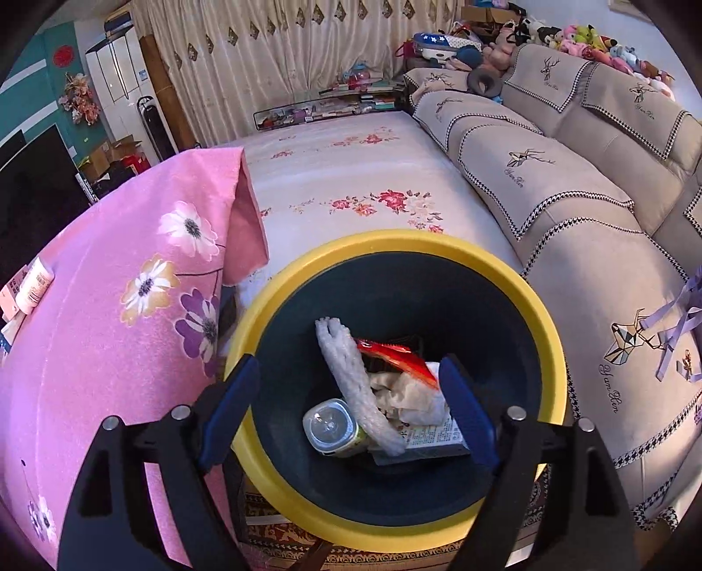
Find the distance between point (221,437) and the camera. Report lengths in centimeters. 7.2 cm.
For this image, determine the depth of point (221,131). Report lengths in centimeters. 220.9 cm.
Identify the one closer to the camera: point (334,121) or point (228,363). Point (228,363).
Give me the difference in range between point (207,336) and point (349,519), the first being farther. Report lengths in centimeters. 7.2 cm.
Compute the depth of point (285,315) in camera coordinates. Report lengths in centimeters. 21.4 cm.
Could you work out the distance between point (228,363) and point (207,336), in centimeters? 3.4 cm.
